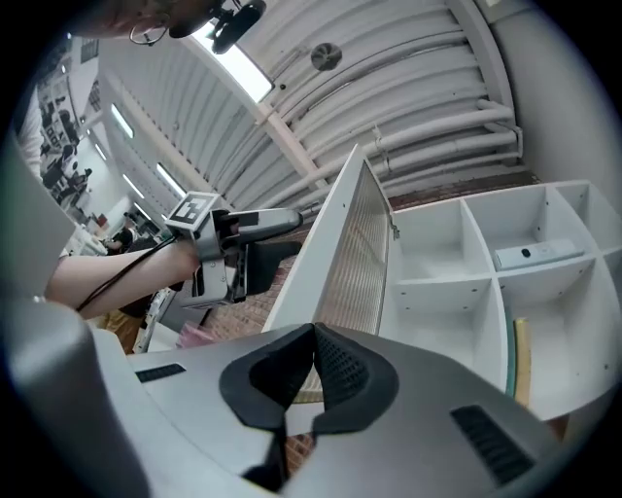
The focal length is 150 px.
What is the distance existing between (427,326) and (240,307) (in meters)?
1.770

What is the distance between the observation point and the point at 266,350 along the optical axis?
2.61 inches

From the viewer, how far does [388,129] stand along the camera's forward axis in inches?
44.22

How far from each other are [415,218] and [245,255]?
0.682 m

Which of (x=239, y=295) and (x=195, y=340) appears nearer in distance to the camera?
(x=239, y=295)

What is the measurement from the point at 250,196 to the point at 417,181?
2.648m

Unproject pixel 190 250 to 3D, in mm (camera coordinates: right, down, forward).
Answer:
(-166, 5, 163)

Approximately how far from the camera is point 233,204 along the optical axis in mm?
2983

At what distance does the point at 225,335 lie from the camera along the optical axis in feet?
4.468

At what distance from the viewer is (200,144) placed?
75.01 inches

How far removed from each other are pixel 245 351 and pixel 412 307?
1.961 ft

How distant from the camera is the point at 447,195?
2.925ft

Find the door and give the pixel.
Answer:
(358, 257)

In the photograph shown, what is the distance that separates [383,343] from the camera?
0.238 ft

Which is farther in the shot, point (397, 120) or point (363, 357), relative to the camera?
point (397, 120)

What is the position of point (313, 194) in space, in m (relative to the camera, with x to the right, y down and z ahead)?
(-0.015, -0.586, 1.574)

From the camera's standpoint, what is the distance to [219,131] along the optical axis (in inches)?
64.94

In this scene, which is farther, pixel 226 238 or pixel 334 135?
pixel 334 135
